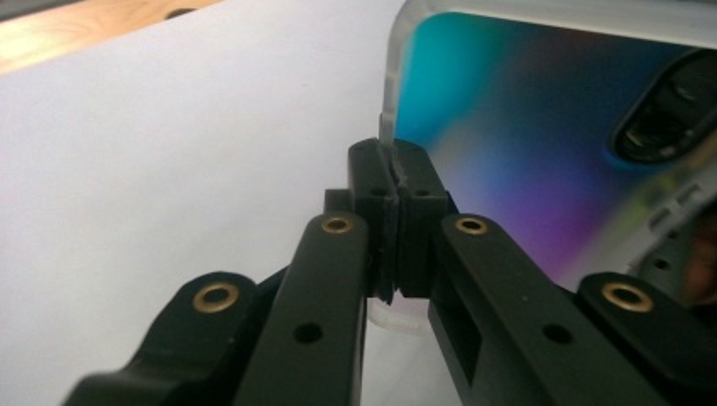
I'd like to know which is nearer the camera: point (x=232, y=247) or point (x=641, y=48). It's point (x=641, y=48).
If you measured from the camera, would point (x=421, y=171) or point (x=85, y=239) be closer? Point (x=421, y=171).
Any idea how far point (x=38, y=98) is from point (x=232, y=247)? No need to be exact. About 208 mm.
